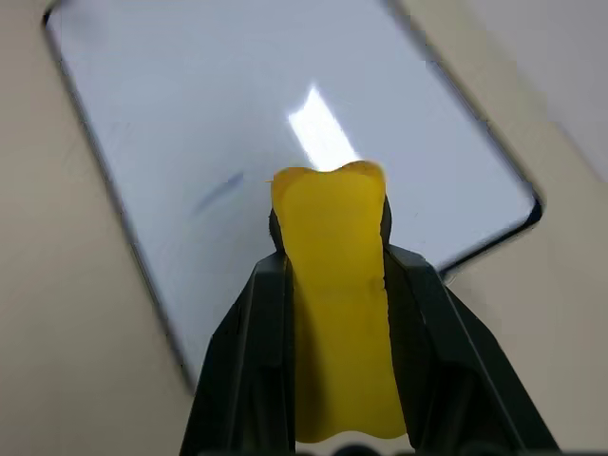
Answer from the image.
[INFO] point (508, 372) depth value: 6.2 centimetres
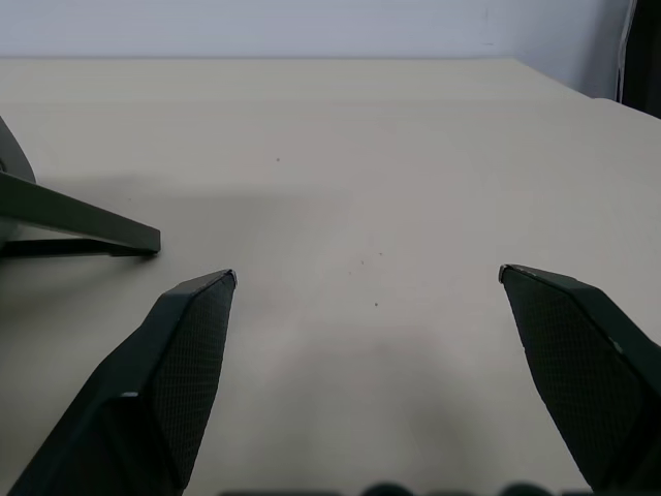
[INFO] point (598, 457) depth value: 6.8 centimetres
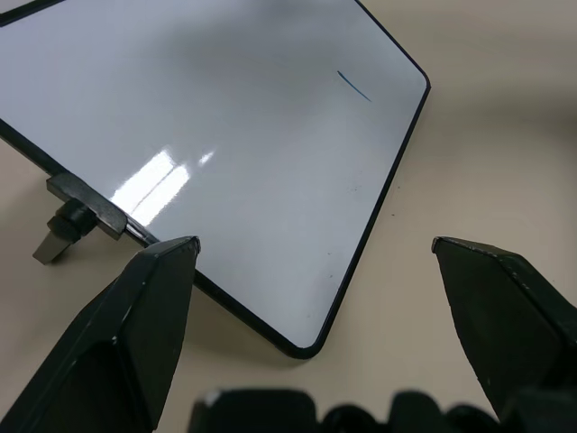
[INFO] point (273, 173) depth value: 19.1 centimetres
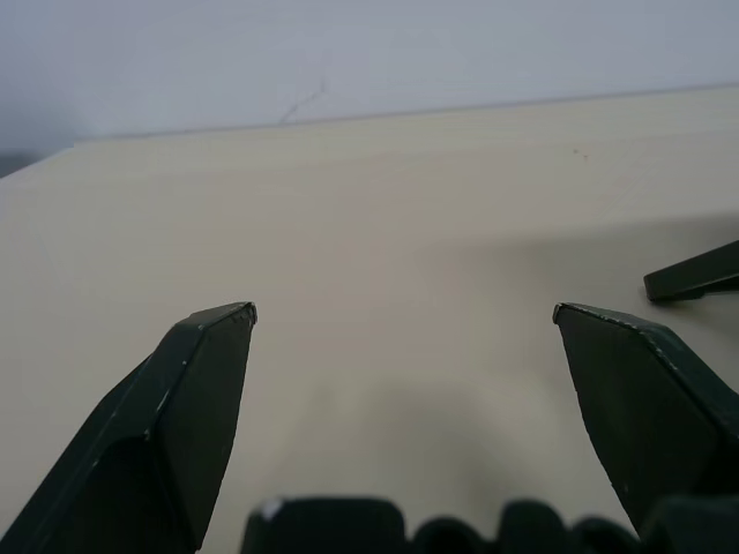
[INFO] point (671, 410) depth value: 6.5 centimetres
